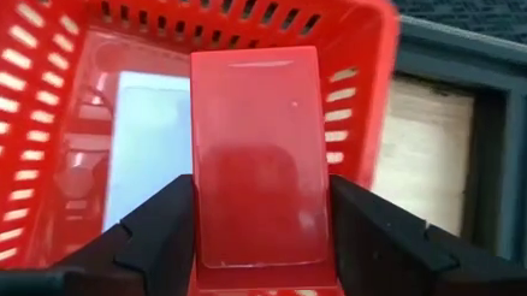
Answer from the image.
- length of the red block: 6.0 cm.
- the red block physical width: 3.3 cm.
